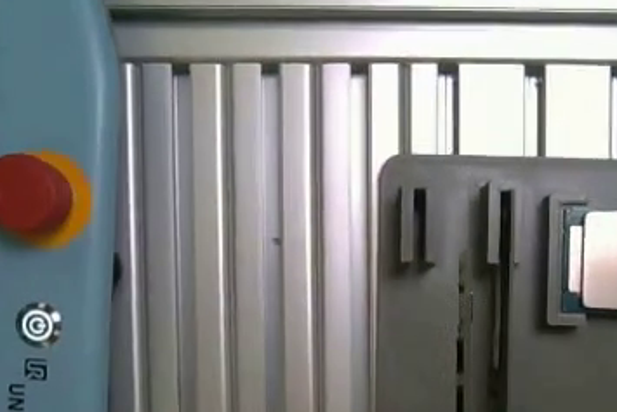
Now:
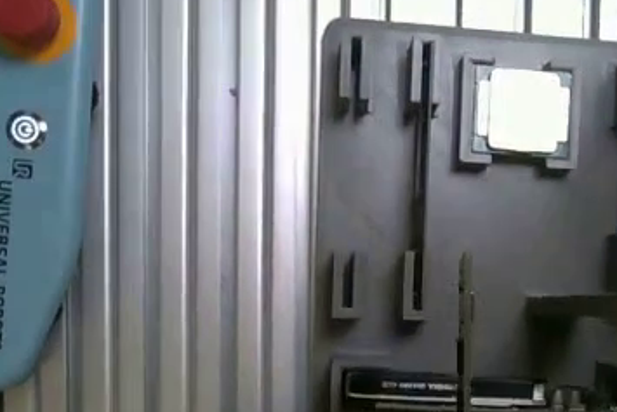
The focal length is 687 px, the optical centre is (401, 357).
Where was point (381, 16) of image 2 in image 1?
[448, 144]
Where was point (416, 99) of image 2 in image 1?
[493, 258]
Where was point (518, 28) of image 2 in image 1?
[615, 148]
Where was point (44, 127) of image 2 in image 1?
[58, 319]
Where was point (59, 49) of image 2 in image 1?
[73, 230]
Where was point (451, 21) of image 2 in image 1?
[532, 144]
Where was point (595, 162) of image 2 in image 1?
out of view
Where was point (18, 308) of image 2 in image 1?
out of view
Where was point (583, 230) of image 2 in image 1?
out of view
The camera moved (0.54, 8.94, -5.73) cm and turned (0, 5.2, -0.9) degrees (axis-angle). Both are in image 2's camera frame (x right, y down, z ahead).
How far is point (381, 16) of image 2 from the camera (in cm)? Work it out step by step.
In image 1: (448, 144)
Lens distortion: small
Corrected for the turn = (448, 144) rotated by (0, -5.2, 0.9) degrees = (389, 145)
Disparity in y = 145 − 16 = 129 px
Pixels from centre = 145 − 357 = -212 px
Depth = (focal length × move down − pixels from centre × move ahead) ÷ disparity = (687 × 8.94 − (-212) × (-5.73)) ÷ 129 = (6141.78 − 1214.76) ÷ 129 = 4927.02 ÷ 129 = 38.2 cm
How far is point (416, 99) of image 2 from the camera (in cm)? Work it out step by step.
In image 1: (493, 258)
Lens distortion: small
Corrected for the turn = (493, 258) rotated by (0, -5.2, 0.9) degrees = (432, 260)
Disparity in y = 260 − 99 = 161 px
Pixels from centre = 260 − 357 = -97 px
Depth = (focal length × move down − pixels from centre × move ahead) ÷ disparity = (687 × 8.94 − (-97) × (-5.73)) ÷ 161 = (6141.78 − 555.81) ÷ 161 = 5585.97 ÷ 161 = 34.7 cm
